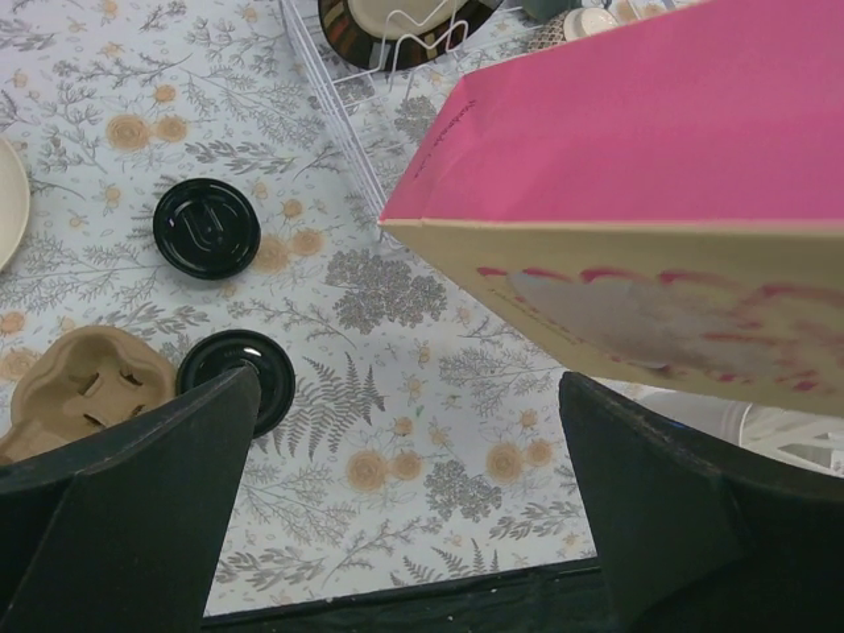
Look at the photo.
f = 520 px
range to the black lid at column 206, row 230 from gripper tips:
15.3 inches
